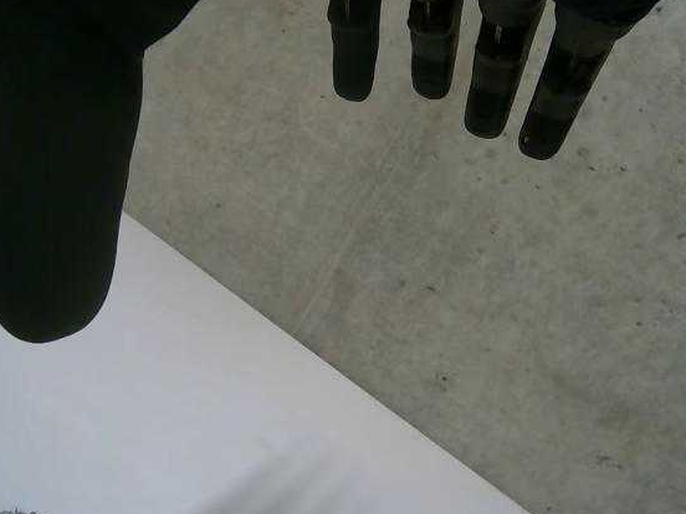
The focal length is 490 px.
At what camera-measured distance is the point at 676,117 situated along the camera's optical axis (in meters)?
0.550

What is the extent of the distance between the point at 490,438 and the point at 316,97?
0.517m

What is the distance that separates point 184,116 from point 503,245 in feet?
1.732

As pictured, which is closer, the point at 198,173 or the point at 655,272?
the point at 655,272

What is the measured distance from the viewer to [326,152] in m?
0.696

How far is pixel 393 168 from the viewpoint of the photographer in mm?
662

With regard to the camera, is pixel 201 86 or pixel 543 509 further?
pixel 201 86

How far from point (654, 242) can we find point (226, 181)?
1.887 feet

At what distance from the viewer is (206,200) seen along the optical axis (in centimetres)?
76.5

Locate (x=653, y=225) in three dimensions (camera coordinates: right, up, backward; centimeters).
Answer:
(35.1, 3.6, -55.7)

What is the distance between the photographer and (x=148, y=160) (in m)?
0.806

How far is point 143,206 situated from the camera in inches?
31.83

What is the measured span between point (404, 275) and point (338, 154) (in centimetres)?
19.2

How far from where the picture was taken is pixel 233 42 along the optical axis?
753 millimetres

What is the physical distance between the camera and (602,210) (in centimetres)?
57.5

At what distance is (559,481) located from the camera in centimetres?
58.5

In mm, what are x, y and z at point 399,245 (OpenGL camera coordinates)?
(75, 16, -658)

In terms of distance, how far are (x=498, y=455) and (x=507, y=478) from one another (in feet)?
0.099

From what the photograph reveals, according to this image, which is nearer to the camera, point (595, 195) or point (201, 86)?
point (595, 195)

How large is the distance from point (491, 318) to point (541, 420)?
0.446ft

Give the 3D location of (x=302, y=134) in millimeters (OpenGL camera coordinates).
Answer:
(-58, 176, -709)
